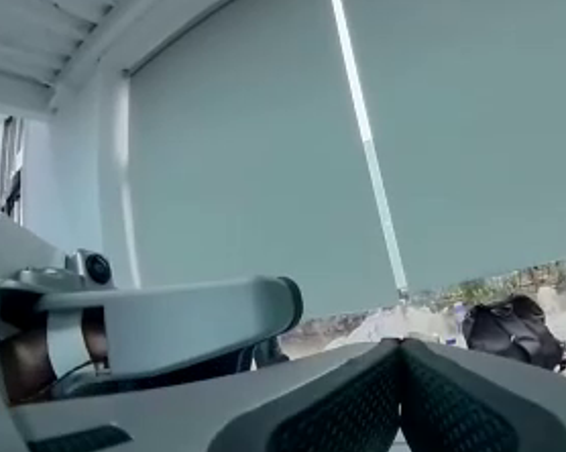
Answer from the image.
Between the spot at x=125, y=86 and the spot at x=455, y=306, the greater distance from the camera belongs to the spot at x=125, y=86.
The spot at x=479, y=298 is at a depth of 1.2 meters.
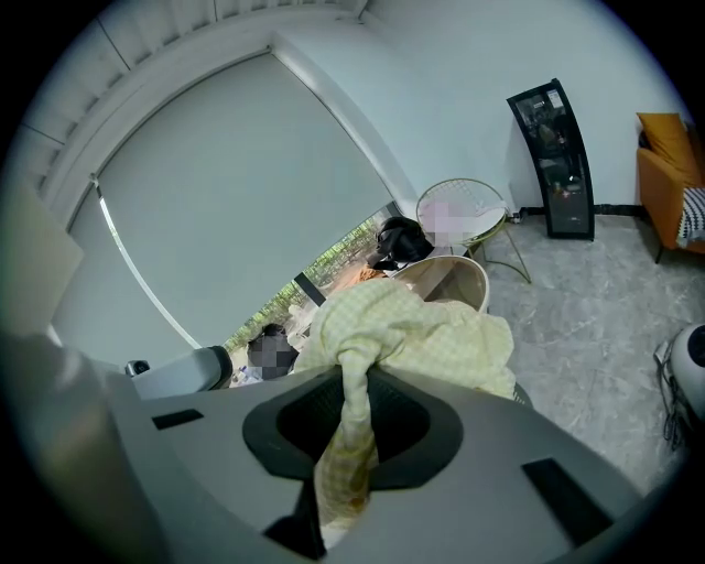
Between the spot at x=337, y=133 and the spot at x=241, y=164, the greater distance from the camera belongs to the spot at x=337, y=133.
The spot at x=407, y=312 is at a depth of 0.1 meters.
